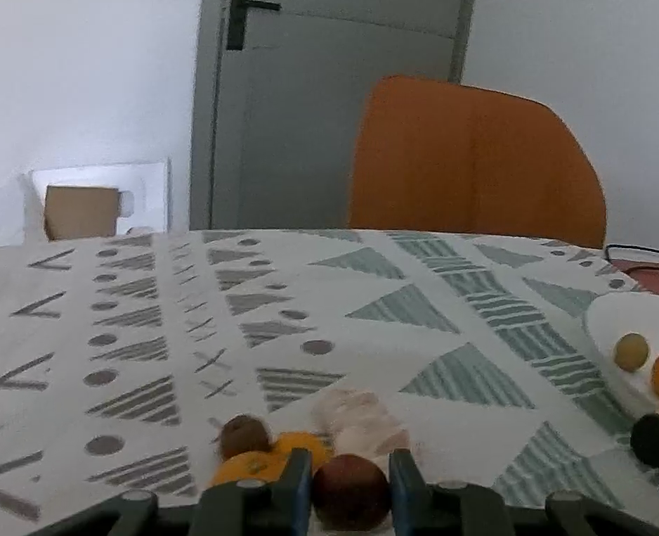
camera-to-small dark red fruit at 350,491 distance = 122 mm
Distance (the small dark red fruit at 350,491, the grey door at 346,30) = 1670 mm
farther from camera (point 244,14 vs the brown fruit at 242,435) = Point 244,14
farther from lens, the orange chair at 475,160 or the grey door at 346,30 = The grey door
